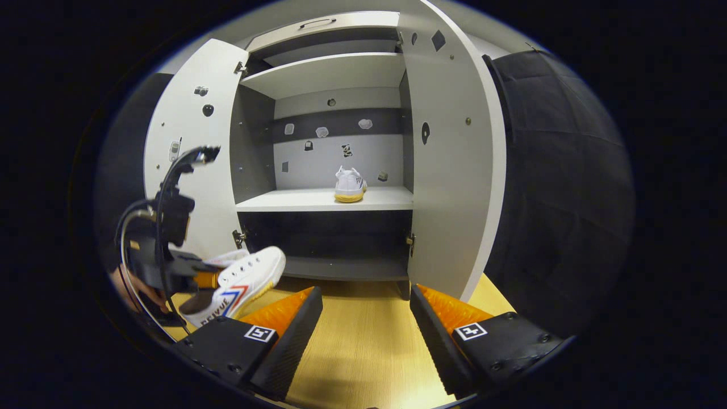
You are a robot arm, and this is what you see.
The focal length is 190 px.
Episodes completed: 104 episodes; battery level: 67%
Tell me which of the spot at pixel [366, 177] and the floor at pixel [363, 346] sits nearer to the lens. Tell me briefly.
The floor at pixel [363, 346], it seems.
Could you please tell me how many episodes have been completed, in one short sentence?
104 episodes have been completed.
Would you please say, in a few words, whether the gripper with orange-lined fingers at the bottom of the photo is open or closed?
It is open
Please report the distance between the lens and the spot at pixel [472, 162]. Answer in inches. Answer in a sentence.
The depth is 5.3 in.
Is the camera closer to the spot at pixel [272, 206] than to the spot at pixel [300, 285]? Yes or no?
Yes.
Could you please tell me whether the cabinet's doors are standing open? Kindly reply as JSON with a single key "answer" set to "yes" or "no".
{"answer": "yes"}
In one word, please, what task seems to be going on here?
Tidying
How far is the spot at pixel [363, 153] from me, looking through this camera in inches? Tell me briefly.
Somewhere near 23.9 in.
